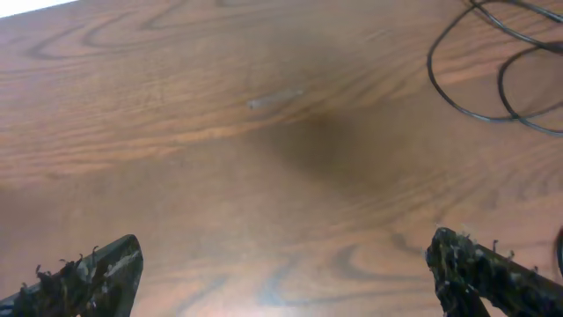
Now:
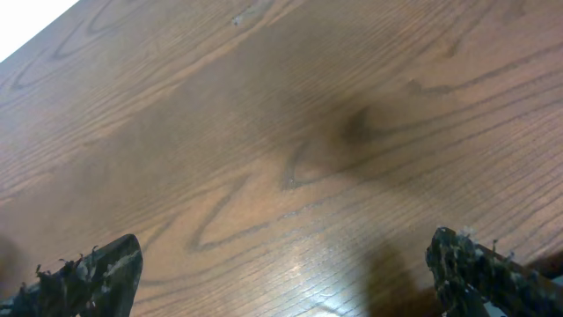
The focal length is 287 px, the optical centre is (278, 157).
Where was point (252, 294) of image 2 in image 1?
out of view
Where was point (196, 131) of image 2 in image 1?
[183, 208]
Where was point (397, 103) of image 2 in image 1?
[383, 251]
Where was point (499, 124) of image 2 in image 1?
hidden
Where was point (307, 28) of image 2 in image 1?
[319, 142]
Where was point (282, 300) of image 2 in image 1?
out of view
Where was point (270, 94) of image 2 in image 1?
[269, 197]
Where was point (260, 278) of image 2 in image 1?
out of view
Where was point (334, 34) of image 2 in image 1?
[343, 160]
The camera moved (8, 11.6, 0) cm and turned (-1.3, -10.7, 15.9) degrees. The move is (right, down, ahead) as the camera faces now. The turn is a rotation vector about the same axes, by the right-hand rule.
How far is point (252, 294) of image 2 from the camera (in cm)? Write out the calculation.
In image 1: out of view, so can't triangulate
Depth ≈ 30.8 cm
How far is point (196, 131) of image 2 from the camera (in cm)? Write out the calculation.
In image 1: (183, 208)
Lens distortion: small
With the camera's turn undone = (183, 208) rotated by (1.3, 10.7, -15.9) degrees = (255, 215)
Shift in y = 215 − 131 = 84 px
Pixels from centre = 215 − 157 = 58 px
Depth = (focal length × move down − pixels from centre × move ahead) / shift = (287 × 11.6 − 58 × 0) / 84 = (3329.2 − 0) / 84 = 3329.2 / 84 = 39.6 cm
